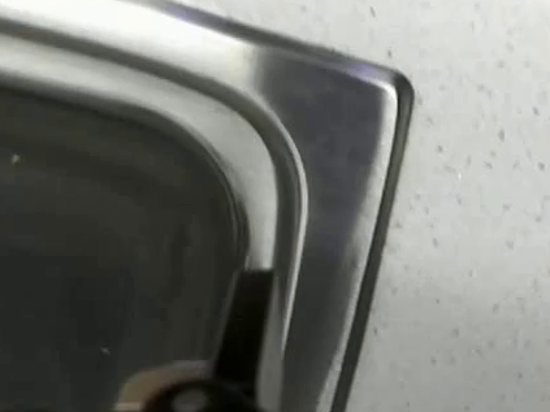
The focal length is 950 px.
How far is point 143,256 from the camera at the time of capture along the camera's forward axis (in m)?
0.477

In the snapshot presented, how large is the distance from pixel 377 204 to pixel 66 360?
20.8 cm

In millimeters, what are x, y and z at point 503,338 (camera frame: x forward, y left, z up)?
(385, -94, -54)

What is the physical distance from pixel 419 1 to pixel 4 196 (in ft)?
0.751

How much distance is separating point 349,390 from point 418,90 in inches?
4.82

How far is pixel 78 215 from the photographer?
1.551 feet

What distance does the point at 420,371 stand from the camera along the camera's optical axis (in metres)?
0.384

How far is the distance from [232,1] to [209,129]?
0.047 meters

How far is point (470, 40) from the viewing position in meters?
0.360

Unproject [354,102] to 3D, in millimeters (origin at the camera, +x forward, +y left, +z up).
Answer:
(354, -30, 39)

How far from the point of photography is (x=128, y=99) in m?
0.357

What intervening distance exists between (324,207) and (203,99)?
60 millimetres

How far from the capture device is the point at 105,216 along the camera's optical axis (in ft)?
1.553

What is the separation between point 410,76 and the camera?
360mm

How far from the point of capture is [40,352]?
0.491 meters

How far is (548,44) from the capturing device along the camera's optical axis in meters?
0.362

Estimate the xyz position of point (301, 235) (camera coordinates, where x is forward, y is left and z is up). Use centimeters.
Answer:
(36.3, -1.0, -1.1)
